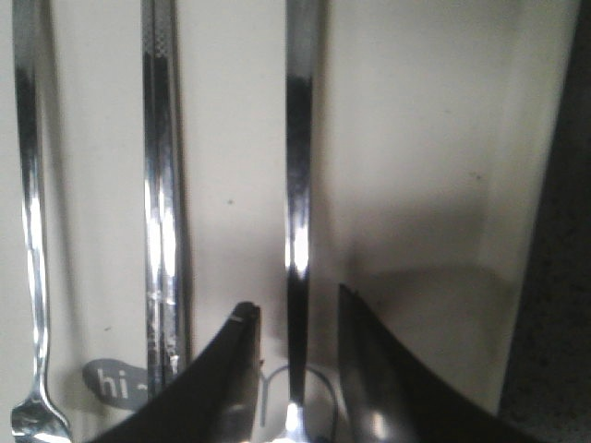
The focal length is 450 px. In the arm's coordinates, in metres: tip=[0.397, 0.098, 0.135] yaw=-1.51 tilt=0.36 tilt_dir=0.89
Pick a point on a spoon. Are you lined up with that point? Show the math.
Spoon: pixel (38, 422)
Spot straight below the gripper: (318, 313)
Offset right in the picture ≈ -0.091 m
Offset up in the picture ≈ -0.040 m
Picture right, in the arm's axes = (cos(yaw), sin(yaw)) = (cos(-1.51), sin(-1.51)) = (0.061, -0.998)
Picture up, in the arm's axes = (-sin(yaw), cos(yaw)) = (0.998, 0.061)
Move = offset right × picture right + offset up × picture up = -0.091 × (0.061, -0.998) + (-0.040) × (0.998, 0.061) = (-0.045, 0.088) m
New position = tip + move = (0.397, 0.098) + (-0.045, 0.088) = (0.352, 0.186) m
Length of the move = √((-0.045)² + 0.088²) = 0.099 m
Lined up (within 0.02 m)? 0.099 ≥ 0.02, so no
